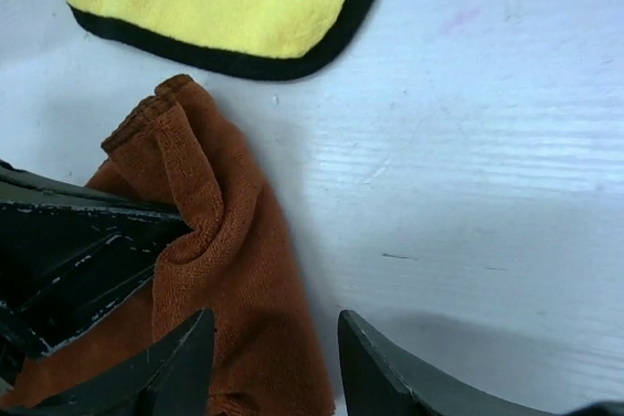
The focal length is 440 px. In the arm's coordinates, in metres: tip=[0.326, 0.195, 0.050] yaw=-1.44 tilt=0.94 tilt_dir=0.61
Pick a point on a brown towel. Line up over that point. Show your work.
Brown towel: pixel (176, 151)
Going straight down, the gripper lands at: (307, 310)
Error right in the picture ≈ -0.037 m
Error up in the picture ≈ 0.059 m
Picture right, in the arm's axes = (cos(yaw), sin(yaw)) = (cos(-1.44), sin(-1.44)) = (0.130, -0.991)
Picture up, in the arm's axes = (-sin(yaw), cos(yaw)) = (0.991, 0.130)
Move = error right × picture right + error up × picture up = -0.037 × (0.130, -0.991) + 0.059 × (0.991, 0.130) = (0.054, 0.044) m
Target = tip + move = (0.326, 0.195) + (0.054, 0.044) = (0.380, 0.239) m
Distance to move = √(0.054² + 0.044²) = 0.070 m
Already lined up (within 0.02 m)? 0.070 ≥ 0.02, so no
